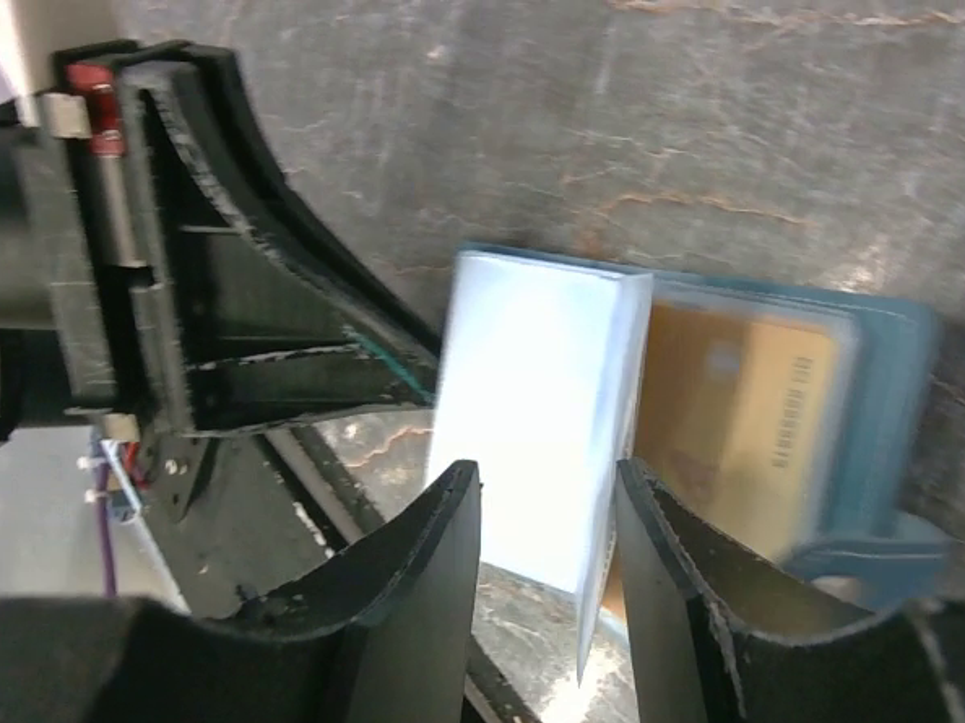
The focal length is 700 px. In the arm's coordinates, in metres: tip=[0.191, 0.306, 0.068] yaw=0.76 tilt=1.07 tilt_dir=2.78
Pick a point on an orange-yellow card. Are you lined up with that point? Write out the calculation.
Orange-yellow card: pixel (736, 415)
Spot straight below the gripper: (680, 458)
Error right in the image ≈ 0.022 m
Error up in the image ≈ 0.012 m
Image right, in the arm's axes = (cos(yaw), sin(yaw)) = (cos(0.76), sin(0.76)) = (0.725, 0.689)
Image up, in the arm's axes = (-sin(yaw), cos(yaw)) = (-0.689, 0.725)
Move = error right × image right + error up × image up = 0.022 × (0.725, 0.689) + 0.012 × (-0.689, 0.725) = (0.008, 0.024) m
New position = tip + move = (0.191, 0.306) + (0.008, 0.024) = (0.199, 0.330) m
Distance to move = √(0.008² + 0.024²) = 0.025 m
Lined up (within 0.02 m)? 0.025 ≥ 0.02, so no
